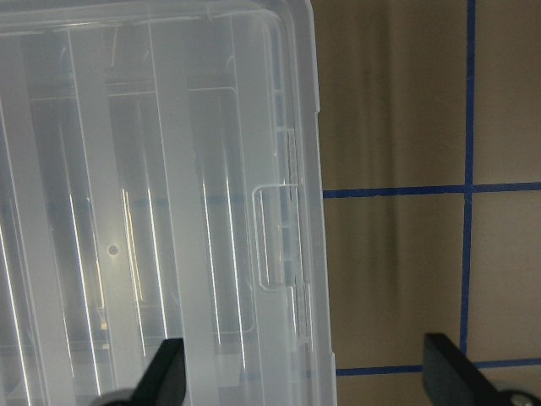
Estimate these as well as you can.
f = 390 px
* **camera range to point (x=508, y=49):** 473 millimeters
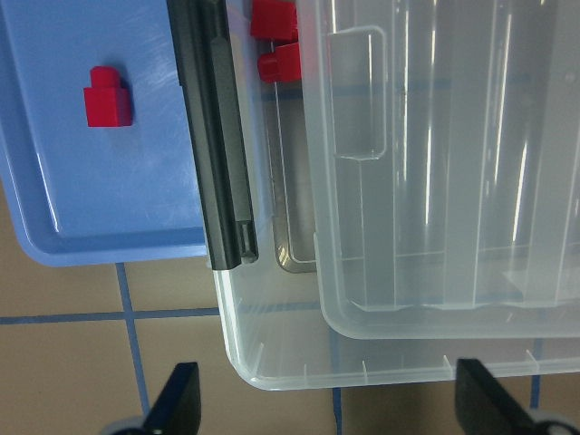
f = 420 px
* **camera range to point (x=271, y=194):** 446 millimeters
